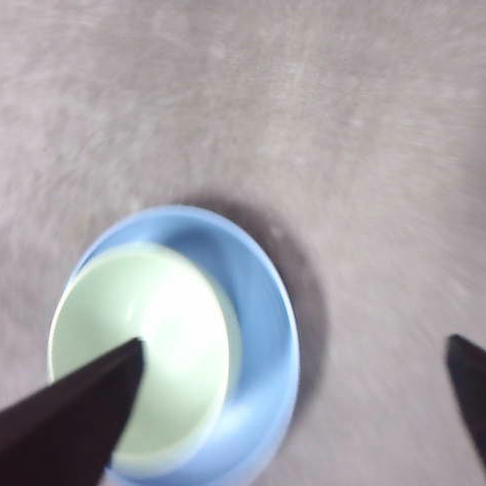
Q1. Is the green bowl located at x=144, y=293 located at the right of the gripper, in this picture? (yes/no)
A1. no

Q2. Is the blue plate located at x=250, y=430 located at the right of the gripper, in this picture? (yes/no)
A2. no

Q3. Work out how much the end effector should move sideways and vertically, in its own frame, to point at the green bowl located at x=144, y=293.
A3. Go 10.8 centimetres left and 8.0 centimetres down.

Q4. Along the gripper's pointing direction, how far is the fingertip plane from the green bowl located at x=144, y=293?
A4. 18.7 centimetres along the approach axis.

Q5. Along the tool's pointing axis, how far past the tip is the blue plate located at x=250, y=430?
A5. Around 13.2 centimetres forward.

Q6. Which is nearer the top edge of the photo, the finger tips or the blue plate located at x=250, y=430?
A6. The finger tips are nearer the top of the photo than the blue plate located at x=250, y=430.

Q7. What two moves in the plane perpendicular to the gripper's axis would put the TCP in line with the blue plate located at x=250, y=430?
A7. Move 3.0 centimetres left and 15.4 centimetres down.

